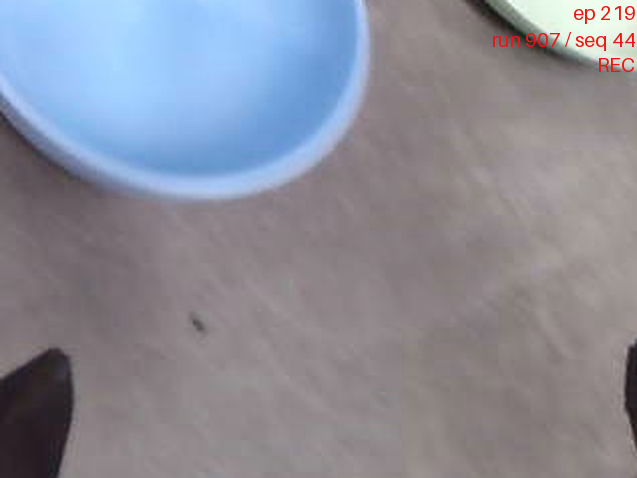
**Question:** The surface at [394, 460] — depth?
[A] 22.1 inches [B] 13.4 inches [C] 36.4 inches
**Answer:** B

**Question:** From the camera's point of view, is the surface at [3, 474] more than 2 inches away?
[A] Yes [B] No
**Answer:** A

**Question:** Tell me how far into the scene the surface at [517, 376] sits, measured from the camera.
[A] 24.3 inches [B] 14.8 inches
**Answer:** B

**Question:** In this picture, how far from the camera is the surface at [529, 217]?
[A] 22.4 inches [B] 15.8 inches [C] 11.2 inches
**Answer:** B

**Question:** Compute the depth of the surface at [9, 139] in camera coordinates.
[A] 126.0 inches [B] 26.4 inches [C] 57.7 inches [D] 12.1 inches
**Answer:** D

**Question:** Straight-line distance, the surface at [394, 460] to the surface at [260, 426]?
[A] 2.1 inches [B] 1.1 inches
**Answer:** A

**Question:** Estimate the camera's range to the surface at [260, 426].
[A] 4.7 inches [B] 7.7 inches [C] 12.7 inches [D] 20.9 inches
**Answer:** C

